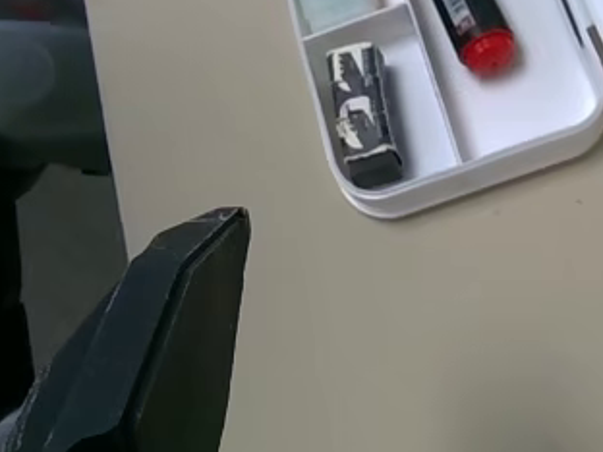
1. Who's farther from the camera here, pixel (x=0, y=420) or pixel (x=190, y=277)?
Pixel (x=0, y=420) is further.
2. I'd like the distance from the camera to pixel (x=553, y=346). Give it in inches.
Around 8.1 inches.
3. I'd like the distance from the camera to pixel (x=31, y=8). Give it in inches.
I'd estimate 51.4 inches.
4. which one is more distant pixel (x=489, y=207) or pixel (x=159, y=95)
Pixel (x=159, y=95) is further away.
